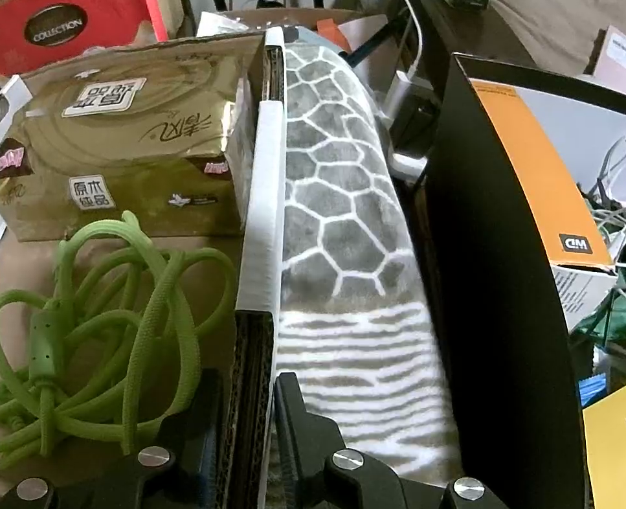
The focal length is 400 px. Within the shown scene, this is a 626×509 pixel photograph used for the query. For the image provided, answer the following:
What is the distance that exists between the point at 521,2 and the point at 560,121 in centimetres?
54.4

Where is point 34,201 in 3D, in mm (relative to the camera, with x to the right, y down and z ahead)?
(-130, -28, 155)

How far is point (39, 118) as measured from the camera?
15.7 centimetres

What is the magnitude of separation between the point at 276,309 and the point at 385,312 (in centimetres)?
7.7

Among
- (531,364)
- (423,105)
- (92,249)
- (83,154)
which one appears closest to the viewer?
(531,364)

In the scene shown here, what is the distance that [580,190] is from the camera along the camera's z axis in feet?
0.900

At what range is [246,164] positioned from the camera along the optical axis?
0.168 meters

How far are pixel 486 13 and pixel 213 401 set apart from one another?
551mm

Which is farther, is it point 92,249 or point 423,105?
point 423,105

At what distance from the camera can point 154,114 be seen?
0.497 feet

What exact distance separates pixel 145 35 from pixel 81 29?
0.109m

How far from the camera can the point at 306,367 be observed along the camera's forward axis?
153mm

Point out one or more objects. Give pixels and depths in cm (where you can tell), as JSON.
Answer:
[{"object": "green cable", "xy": [100, 339]}, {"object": "gold tissue pack", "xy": [125, 151], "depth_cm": 14.5}, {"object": "black carton", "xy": [502, 262], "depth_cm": 15.6}, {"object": "white cardboard box", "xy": [265, 210], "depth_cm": 11.5}]

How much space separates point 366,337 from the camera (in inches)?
6.32

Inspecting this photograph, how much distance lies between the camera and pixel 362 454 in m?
0.077

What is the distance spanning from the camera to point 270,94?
152mm

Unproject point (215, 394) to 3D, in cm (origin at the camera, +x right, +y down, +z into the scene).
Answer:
(-2.4, 3.5, 9.4)

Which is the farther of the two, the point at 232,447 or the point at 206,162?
the point at 206,162
